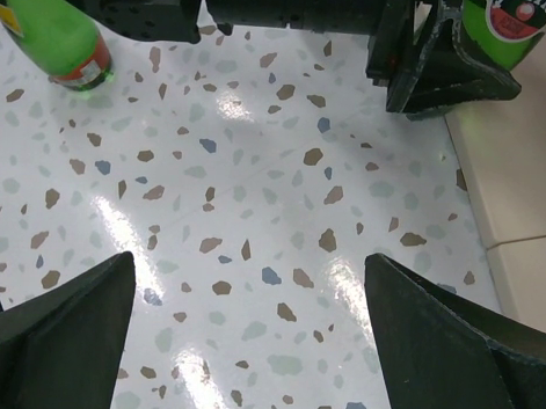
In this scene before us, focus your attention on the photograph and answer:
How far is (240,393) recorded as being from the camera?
35.6 centimetres

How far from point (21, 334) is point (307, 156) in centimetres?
34.7

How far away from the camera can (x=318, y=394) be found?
0.35 meters

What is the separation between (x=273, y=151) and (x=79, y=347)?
1.078ft

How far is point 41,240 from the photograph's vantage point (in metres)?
0.41

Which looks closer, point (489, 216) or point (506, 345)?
point (506, 345)

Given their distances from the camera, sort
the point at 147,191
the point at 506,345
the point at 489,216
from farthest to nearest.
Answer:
the point at 147,191 → the point at 489,216 → the point at 506,345

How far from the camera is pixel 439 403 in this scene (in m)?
0.09

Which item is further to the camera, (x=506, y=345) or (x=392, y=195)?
(x=392, y=195)

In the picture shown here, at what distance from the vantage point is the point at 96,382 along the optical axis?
0.364 feet

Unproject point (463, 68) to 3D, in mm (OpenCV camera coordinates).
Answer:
(116, -83, 282)

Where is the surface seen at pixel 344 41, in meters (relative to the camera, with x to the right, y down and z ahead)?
(0.069, -0.158, 0.445)

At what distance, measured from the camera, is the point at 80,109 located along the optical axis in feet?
1.47

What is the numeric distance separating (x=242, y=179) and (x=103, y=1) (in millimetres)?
186

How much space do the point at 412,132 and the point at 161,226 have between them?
0.24 m

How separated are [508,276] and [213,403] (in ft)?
0.80

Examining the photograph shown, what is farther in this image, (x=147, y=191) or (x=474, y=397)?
(x=147, y=191)

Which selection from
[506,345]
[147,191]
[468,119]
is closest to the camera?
[506,345]

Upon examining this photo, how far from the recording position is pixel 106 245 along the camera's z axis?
0.40 m

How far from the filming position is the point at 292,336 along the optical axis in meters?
0.37

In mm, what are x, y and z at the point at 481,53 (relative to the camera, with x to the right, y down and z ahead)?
(124, -90, 276)

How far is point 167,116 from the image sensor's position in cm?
43.6

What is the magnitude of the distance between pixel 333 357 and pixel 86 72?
34.0 centimetres
